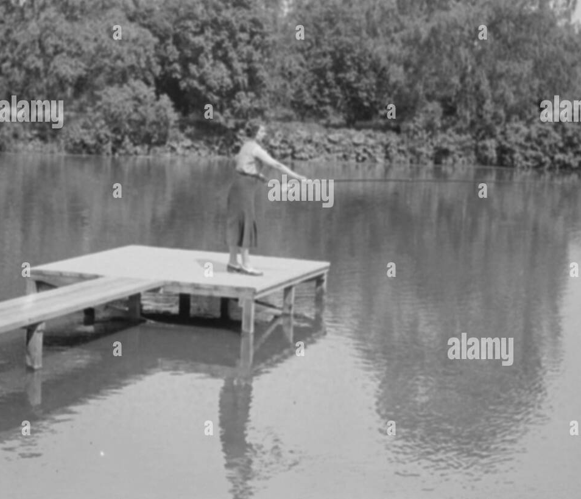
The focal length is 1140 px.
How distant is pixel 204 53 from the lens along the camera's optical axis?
99.5ft

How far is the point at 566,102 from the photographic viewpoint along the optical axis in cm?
4041

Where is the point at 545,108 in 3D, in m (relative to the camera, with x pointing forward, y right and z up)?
(39.34, 8.86, 4.91)

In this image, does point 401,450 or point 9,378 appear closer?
point 401,450

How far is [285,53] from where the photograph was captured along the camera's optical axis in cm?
2924

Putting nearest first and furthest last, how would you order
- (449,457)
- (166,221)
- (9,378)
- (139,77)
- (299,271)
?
(449,457)
(9,378)
(299,271)
(166,221)
(139,77)

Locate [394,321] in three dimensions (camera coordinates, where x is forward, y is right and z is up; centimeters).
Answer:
(1104, 101, -69)

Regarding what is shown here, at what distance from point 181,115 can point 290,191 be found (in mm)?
11077

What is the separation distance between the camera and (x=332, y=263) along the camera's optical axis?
1481 cm

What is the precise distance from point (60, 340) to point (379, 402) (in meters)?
3.13

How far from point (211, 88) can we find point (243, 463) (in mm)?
24059

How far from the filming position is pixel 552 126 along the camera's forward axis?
128 ft

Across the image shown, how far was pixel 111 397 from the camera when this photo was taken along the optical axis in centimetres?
791

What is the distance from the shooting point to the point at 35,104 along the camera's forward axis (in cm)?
4087

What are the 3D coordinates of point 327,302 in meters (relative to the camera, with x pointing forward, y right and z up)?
(12.04, 0.39, -0.56)

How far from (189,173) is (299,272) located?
17.9 metres

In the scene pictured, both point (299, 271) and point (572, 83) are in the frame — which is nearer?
point (299, 271)

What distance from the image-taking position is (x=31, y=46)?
3664 centimetres

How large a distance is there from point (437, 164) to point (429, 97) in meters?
2.30

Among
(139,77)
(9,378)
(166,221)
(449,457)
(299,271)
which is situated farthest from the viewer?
(139,77)

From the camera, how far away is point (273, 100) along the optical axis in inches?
1206

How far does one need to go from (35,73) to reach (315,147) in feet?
40.0

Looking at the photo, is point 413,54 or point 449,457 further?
point 413,54
